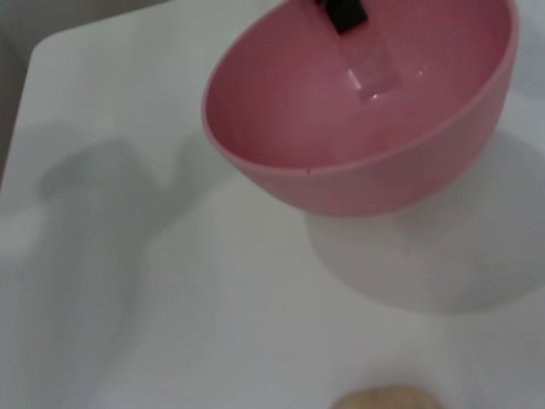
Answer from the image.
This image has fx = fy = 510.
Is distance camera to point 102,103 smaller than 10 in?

no

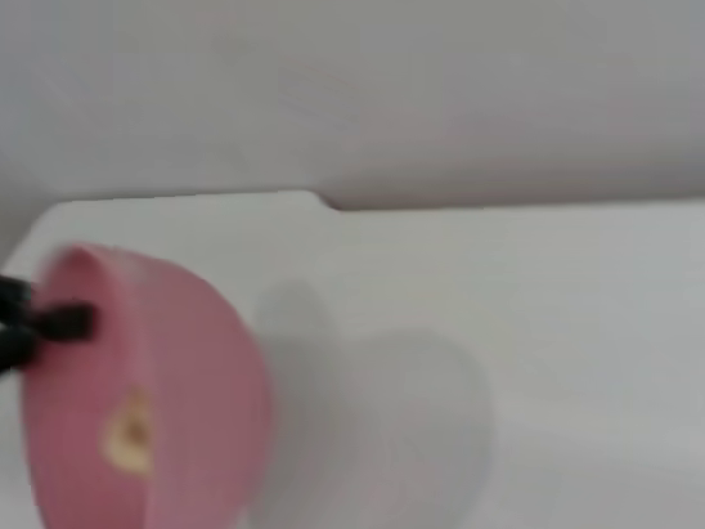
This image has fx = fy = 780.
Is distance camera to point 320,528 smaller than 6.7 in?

no

